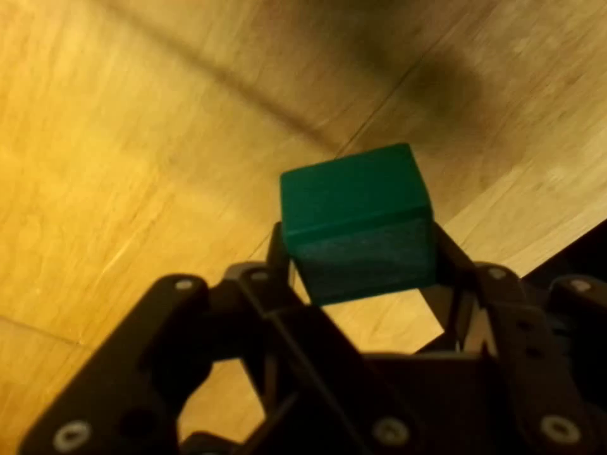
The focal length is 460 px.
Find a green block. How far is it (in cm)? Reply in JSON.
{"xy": [356, 195], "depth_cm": 14.4}
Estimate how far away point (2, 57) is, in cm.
21.6
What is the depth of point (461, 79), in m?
0.22
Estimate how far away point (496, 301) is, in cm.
11.4
